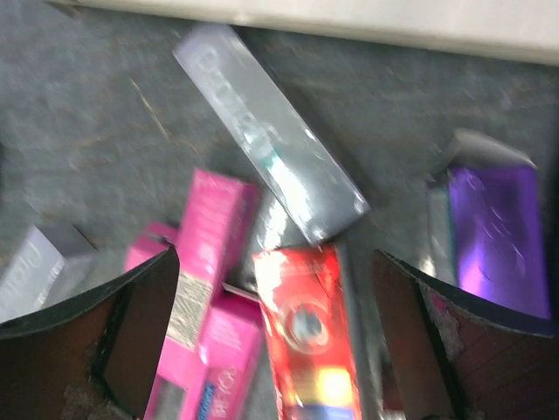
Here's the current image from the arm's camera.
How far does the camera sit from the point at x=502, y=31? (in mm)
Its depth is about 159 millimetres.
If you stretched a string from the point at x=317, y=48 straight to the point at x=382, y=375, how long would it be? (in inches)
Roughly 9.5 inches in a straight line.
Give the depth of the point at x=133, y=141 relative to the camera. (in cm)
30.1 centimetres.
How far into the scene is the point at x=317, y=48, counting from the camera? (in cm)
Roughly 25.0 centimetres.
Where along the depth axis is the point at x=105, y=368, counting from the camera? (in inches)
3.4 inches from the camera.
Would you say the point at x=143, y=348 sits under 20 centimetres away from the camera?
yes
